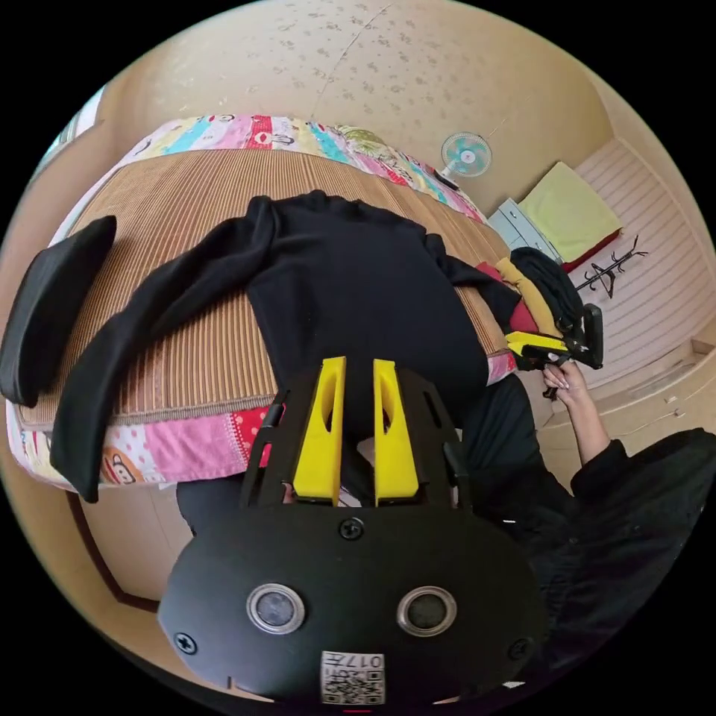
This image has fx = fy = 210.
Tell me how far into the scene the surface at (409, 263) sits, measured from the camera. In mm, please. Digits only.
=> 437
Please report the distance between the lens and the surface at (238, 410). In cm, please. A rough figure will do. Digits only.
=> 23
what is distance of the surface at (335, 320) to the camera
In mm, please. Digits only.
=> 318
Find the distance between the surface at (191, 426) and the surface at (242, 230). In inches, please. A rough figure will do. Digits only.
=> 13
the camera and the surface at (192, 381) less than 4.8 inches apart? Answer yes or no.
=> No.
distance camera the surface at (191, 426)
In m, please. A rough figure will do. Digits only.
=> 0.20
